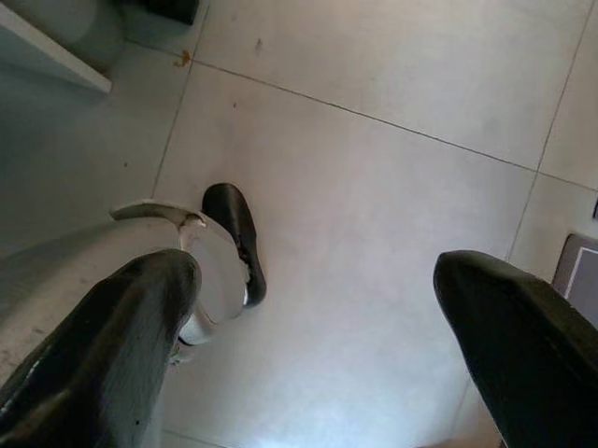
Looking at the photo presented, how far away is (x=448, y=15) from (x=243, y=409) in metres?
0.75

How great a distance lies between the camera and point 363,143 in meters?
0.61

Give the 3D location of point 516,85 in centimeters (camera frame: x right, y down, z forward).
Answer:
(36.3, -22.8, 62.8)

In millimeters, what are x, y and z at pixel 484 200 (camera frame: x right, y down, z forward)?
(312, -37, 634)

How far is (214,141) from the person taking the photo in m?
0.61

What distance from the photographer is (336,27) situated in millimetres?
600

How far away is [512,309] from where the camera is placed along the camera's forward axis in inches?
2.75

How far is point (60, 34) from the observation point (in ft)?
1.50

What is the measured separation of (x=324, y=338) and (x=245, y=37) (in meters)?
0.51

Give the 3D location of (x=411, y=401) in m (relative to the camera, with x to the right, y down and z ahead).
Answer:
(0.199, 0.319, 0.668)

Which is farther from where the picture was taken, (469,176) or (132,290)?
(469,176)

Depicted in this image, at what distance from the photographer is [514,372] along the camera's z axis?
71 mm

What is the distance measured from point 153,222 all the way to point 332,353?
1.588ft

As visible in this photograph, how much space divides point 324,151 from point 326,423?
0.47 m

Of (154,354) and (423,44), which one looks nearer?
(154,354)

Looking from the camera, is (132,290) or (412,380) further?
(412,380)

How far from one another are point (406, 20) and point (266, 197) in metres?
0.36

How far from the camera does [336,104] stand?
0.61m

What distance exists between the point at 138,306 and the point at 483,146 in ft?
2.20

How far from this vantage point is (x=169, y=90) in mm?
600

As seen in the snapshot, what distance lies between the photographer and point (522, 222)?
0.64m
